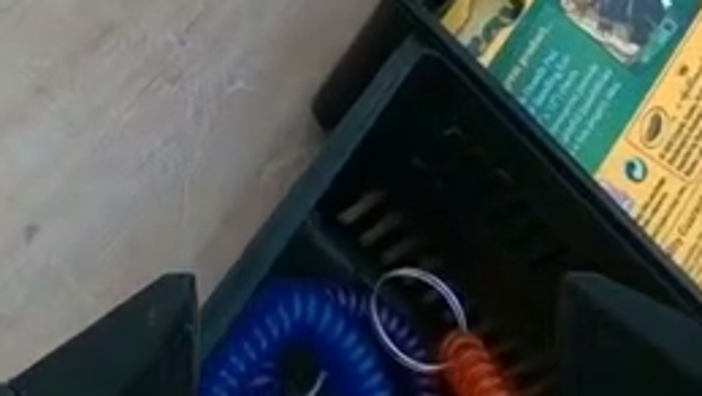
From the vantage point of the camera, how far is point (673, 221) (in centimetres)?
20.0

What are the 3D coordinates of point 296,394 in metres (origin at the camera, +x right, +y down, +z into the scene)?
(-0.011, 0.038, 0.173)

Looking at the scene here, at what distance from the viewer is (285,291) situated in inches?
6.92

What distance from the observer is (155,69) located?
20.5cm

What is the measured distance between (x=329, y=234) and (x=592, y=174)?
60 mm

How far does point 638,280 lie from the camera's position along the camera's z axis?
0.188m

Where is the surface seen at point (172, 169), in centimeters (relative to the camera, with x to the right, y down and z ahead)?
(-4.1, -0.7, 19.6)

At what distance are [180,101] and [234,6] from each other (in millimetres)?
38

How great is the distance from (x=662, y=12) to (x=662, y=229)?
0.052 m

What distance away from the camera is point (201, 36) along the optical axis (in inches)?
8.59

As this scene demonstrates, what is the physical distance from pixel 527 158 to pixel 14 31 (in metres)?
0.112

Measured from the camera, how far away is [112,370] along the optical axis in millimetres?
78

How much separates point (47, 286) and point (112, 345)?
9.0 centimetres

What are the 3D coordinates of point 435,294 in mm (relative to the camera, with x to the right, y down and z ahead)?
(19, 22, 206)

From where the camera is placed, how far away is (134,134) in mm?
193

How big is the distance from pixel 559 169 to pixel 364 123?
0.136 feet

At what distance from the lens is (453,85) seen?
0.178 metres

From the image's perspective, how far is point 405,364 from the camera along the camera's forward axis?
0.190m
